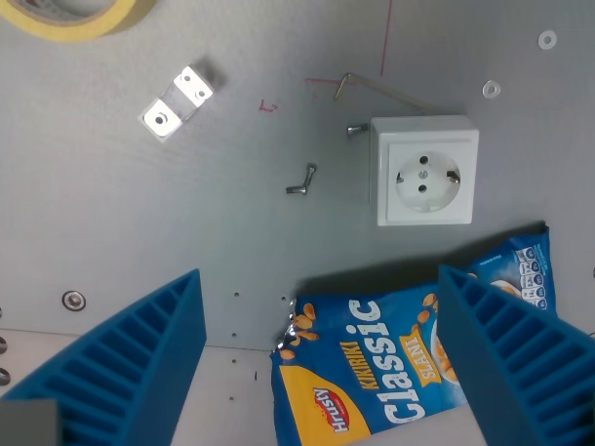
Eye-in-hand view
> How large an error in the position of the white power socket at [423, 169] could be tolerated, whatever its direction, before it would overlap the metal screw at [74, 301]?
Roughly 0.231 meters
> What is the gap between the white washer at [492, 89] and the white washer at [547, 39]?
Roughly 0.033 meters
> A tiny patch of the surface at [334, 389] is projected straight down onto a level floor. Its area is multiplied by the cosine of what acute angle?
Roughly 4 deg
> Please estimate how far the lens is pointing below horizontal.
Roughly 67 deg
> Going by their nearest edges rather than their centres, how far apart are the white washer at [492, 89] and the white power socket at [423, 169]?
Roughly 0.021 meters
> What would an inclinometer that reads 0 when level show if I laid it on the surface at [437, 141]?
Roughly 6 deg
